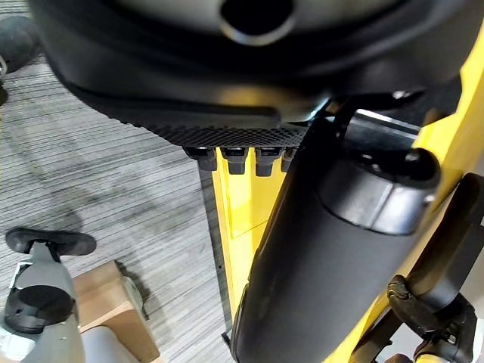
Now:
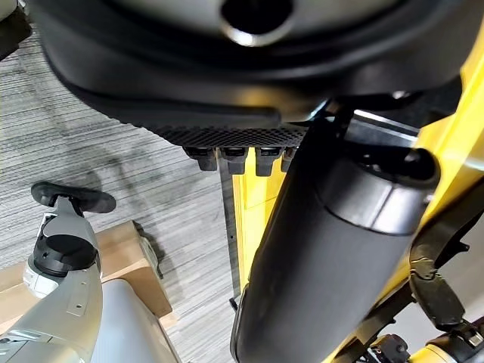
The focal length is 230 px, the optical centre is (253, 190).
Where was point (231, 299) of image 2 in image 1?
[224, 334]
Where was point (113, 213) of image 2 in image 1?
[93, 254]
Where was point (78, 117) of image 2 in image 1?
[56, 160]
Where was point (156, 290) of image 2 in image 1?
[141, 333]
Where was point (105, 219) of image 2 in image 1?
[85, 261]
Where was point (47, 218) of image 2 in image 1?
[21, 267]
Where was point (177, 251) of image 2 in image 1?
[163, 288]
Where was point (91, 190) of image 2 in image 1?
[69, 233]
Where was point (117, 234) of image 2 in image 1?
[98, 276]
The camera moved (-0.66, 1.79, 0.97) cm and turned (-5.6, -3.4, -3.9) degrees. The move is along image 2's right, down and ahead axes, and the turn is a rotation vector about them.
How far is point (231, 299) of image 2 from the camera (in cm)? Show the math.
Same point in image 1: (224, 334)
Lens distortion: small
With the camera's turn undone = (224, 334) rotated by (5.6, 3.4, 3.9) degrees = (231, 302)
Shift in y = 302 - 299 = 3 px, too small to triangulate
Depth: about 127.7 cm
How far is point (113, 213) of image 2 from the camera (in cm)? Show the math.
Same point in image 1: (93, 254)
Lens distortion: small
With the camera's turn undone = (93, 254) rotated by (5.6, 3.4, 3.9) degrees = (112, 219)
Shift in y = 219 - 213 = 6 px, too small to triangulate
Depth: about 68.1 cm
